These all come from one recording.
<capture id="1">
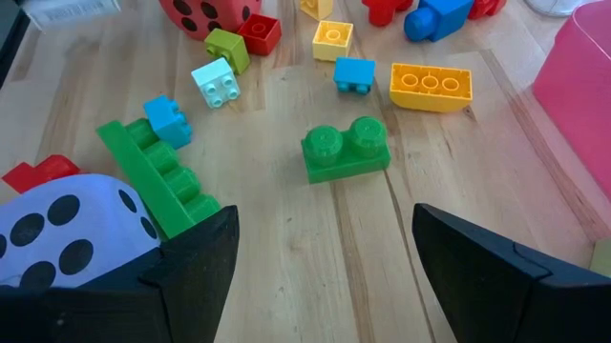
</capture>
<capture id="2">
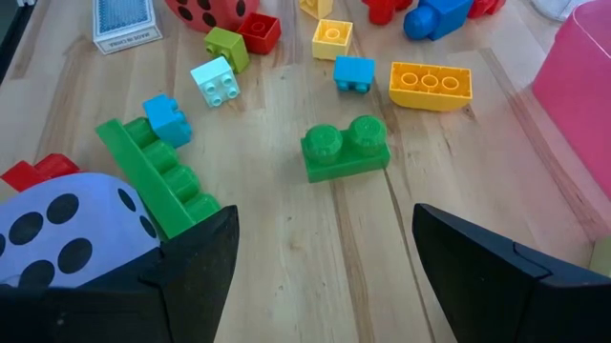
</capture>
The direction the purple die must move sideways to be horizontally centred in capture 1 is right.
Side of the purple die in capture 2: left.
